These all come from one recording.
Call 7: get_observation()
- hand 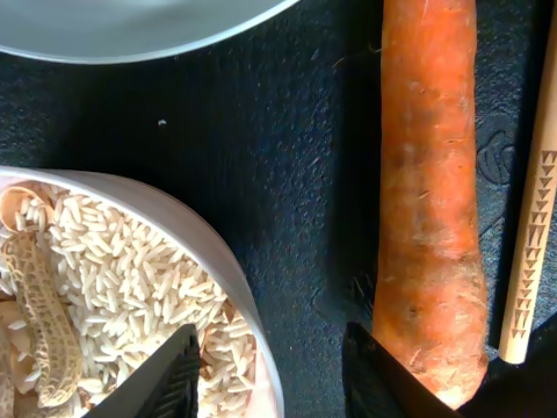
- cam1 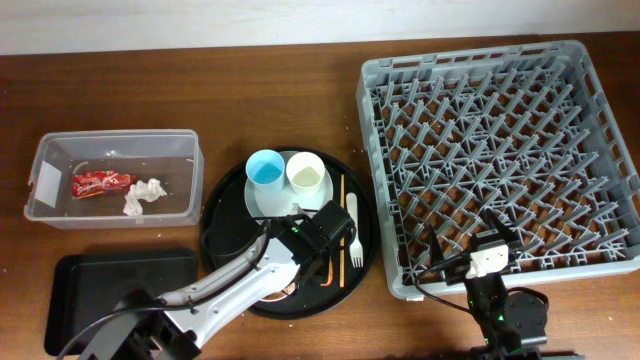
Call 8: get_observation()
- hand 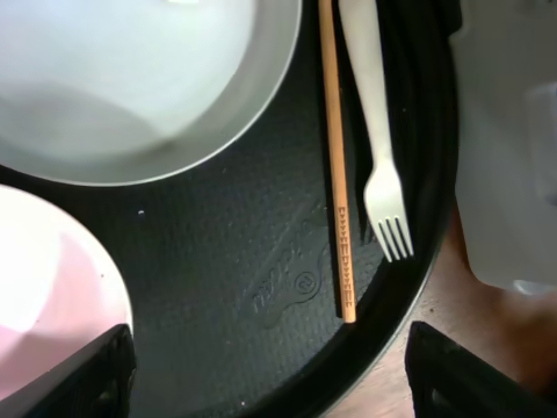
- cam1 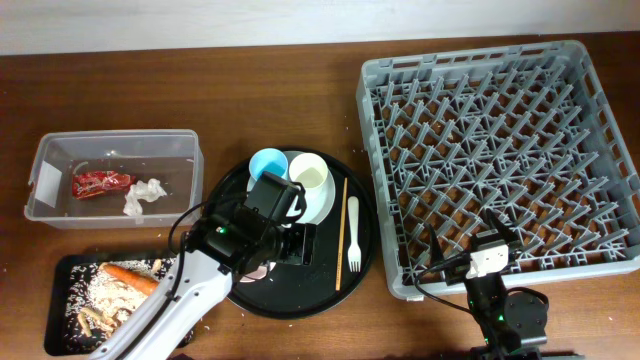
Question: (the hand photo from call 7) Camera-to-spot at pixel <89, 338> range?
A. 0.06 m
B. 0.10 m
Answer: B

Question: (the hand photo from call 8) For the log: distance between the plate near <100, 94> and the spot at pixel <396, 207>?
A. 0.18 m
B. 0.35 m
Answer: A

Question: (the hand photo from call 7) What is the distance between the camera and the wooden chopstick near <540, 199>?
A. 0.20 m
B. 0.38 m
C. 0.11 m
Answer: C

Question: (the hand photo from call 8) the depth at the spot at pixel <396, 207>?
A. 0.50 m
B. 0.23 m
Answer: B

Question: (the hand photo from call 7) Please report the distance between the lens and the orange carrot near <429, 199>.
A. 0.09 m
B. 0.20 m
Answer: A

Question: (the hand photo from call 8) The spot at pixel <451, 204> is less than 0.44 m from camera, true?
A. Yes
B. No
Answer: A

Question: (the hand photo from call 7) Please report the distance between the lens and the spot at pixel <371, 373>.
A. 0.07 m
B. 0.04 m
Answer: A

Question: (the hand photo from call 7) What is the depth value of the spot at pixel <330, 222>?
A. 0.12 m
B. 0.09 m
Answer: A

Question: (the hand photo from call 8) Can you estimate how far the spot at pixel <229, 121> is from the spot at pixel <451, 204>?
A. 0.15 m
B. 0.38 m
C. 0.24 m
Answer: A

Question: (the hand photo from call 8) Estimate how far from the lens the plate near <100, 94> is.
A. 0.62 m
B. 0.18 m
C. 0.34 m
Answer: B

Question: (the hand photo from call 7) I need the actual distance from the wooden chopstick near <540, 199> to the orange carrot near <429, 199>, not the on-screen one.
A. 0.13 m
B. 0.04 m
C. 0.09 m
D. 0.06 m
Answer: B

